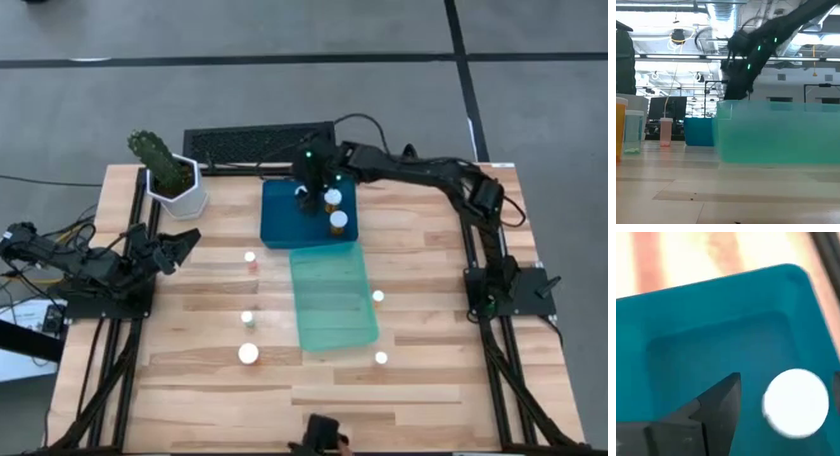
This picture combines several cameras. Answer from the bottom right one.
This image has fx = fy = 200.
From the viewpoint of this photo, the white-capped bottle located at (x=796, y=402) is 5.3 in away.
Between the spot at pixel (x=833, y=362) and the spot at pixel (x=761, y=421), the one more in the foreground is the spot at pixel (x=833, y=362).
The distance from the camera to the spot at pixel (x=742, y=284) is 7.1 in.
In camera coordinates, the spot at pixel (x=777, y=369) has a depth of 8.2 in.
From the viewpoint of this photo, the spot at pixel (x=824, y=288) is 9.0 in away.
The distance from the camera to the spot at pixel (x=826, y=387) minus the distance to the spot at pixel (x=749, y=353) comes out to -2.0 in.
